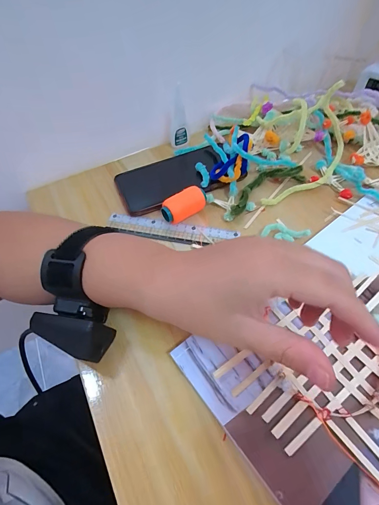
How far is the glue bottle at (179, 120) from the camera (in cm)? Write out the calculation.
Opposite edges: (177, 84), (181, 148)
True size ≈ 9.0 cm
Size in the image = √((181 - 177)² + (148 - 84)²) = 64 px
Focal length ≈ 280 px
Depth = focal length × true size / size in the image = 280 × 9.0 / 64 = 39.4 cm
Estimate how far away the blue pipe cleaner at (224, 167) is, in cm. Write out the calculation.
Opposite edges: (248, 135), (210, 180)
True size ≈ 7.7 cm
Size in the image = √((248 - 210)² + (180 - 135)²) = 59 px
Depth = focal length × true size / size in the image = 280 × 7.7 / 59 = 36.5 cm
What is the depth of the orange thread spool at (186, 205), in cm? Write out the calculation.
Opposite edges: (163, 216), (204, 193)
True size ≈ 5.6 cm
Size in the image = √((204 - 163)² + (216 - 193)²) = 47 px
Depth = focal length × true size / size in the image = 280 × 5.6 / 47 = 33.4 cm
